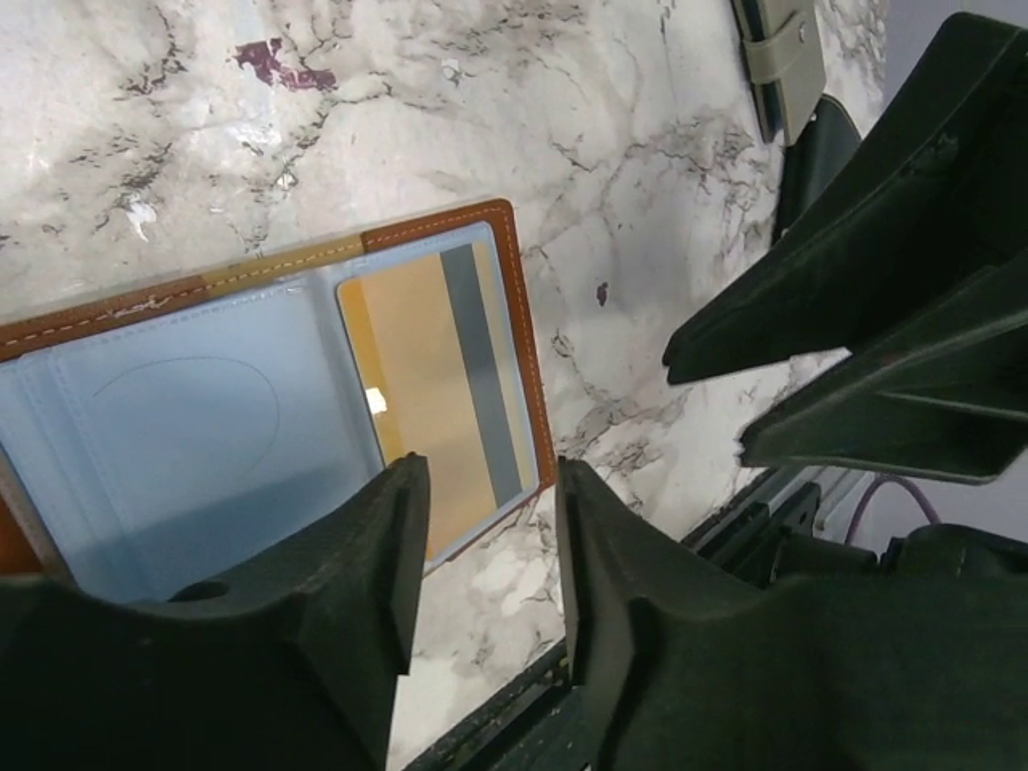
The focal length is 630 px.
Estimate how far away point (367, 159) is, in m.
0.17
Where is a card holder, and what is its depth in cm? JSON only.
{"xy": [172, 440], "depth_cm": 12.7}
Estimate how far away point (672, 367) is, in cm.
18.4
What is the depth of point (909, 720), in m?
0.03
